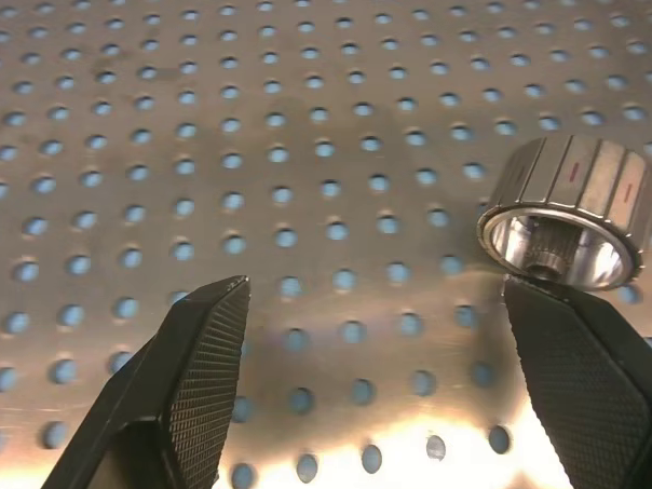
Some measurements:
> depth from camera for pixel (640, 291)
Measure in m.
0.123m
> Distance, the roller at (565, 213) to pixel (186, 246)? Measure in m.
0.110m
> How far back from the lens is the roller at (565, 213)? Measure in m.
0.101m
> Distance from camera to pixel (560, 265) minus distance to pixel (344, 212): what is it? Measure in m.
-0.023m
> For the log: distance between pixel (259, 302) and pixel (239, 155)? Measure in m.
0.056m
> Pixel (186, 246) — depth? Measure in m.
0.138m
